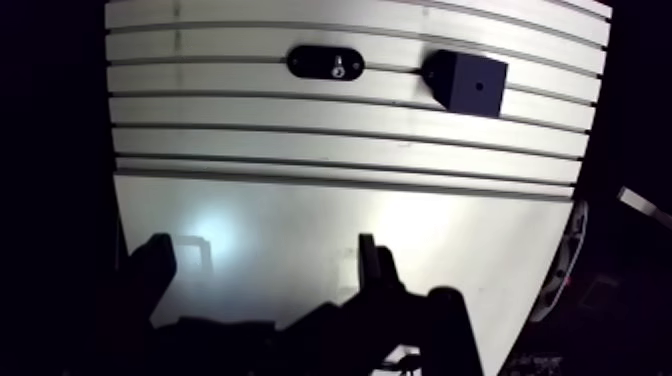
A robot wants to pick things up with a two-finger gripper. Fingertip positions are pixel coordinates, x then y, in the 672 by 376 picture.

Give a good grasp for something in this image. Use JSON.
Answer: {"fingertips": [[303, 89], [353, 53]]}

